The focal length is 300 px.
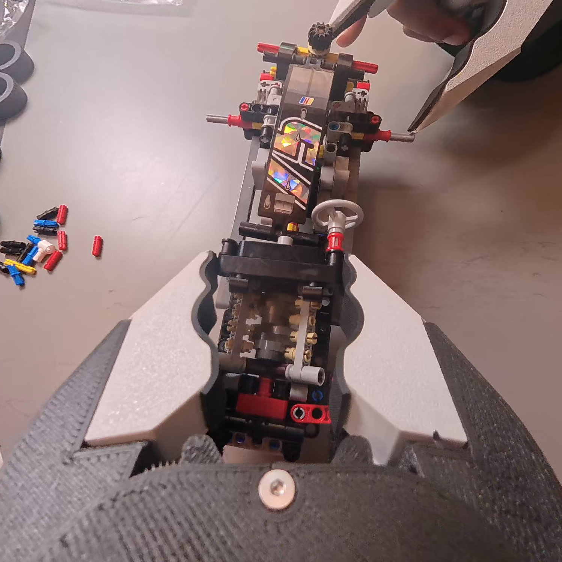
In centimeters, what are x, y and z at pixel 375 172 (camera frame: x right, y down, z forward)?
(7.6, -8.8, 24.3)

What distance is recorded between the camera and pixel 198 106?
10.68 inches

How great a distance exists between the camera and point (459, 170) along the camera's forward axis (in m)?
0.242

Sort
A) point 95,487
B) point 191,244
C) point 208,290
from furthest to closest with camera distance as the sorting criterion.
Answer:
1. point 191,244
2. point 208,290
3. point 95,487

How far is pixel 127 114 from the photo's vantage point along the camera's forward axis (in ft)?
0.886

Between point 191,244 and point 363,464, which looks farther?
point 191,244

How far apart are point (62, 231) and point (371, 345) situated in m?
0.250

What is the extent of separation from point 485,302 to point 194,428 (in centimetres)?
21.1

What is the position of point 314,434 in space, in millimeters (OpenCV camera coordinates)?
(15, 67, 133)

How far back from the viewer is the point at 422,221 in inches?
8.97

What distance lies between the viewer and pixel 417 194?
23.6 centimetres

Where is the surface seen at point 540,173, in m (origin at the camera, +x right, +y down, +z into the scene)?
(0.205, -0.085, 0.239)

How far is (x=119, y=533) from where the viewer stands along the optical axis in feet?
0.147

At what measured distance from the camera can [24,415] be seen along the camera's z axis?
0.619 ft

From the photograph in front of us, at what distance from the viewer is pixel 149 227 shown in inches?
9.13

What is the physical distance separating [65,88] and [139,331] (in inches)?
12.54

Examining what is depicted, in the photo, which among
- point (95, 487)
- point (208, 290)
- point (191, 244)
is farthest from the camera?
point (191, 244)

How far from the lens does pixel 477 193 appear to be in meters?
0.234

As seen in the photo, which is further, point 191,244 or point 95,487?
point 191,244

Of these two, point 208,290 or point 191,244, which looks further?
point 191,244

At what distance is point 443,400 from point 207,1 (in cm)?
42.3

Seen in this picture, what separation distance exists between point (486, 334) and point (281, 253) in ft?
0.513

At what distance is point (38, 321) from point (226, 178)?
0.171 m
